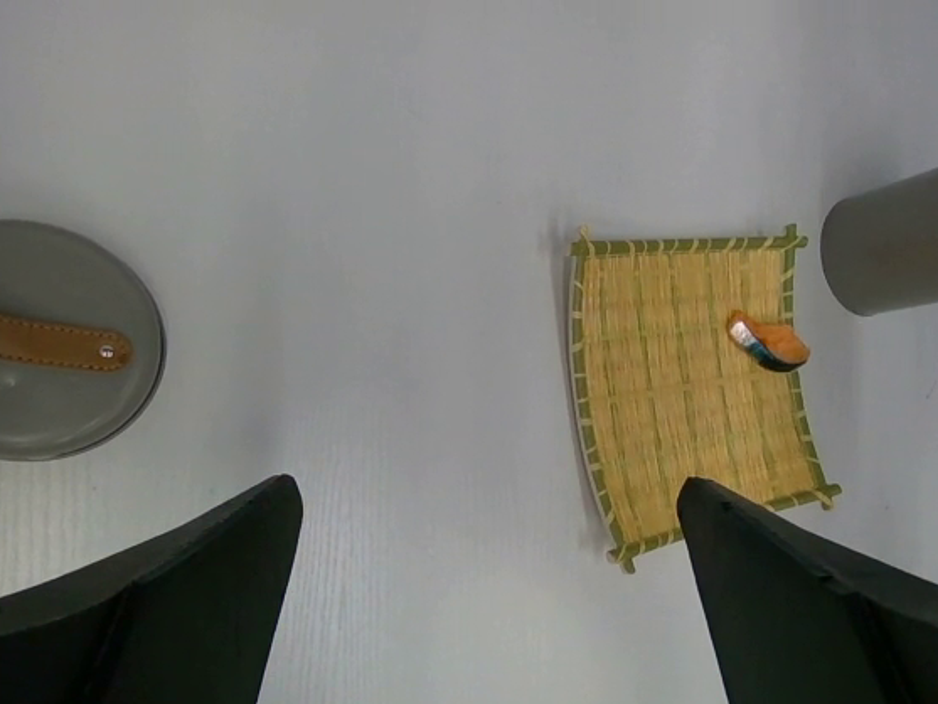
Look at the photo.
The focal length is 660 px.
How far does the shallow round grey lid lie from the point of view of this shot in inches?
~11.6 inches.
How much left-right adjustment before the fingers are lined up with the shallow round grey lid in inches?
8.3 inches left.
